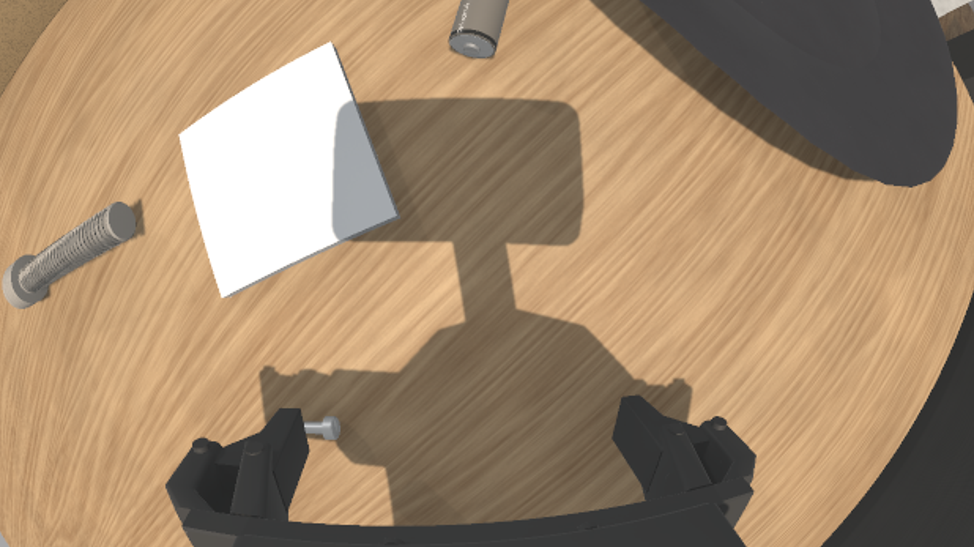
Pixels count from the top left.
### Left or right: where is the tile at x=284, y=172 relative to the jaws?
Left

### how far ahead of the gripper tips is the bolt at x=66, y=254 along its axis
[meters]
0.030 m

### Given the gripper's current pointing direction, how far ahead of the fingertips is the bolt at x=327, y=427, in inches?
0.4 in

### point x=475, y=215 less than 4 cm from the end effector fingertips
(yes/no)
No

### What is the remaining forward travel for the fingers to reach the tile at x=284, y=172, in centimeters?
3.1 cm

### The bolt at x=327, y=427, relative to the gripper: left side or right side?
Left

